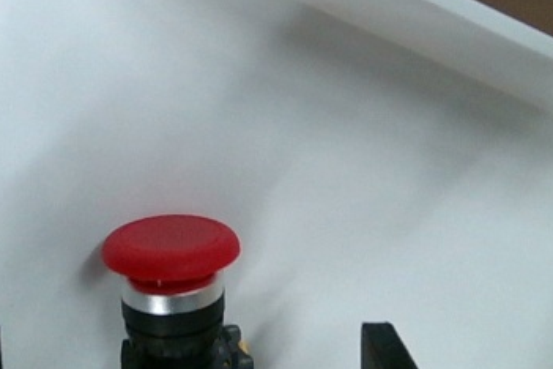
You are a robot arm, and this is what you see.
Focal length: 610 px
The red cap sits 2 centimetres from the gripper's fingertips.
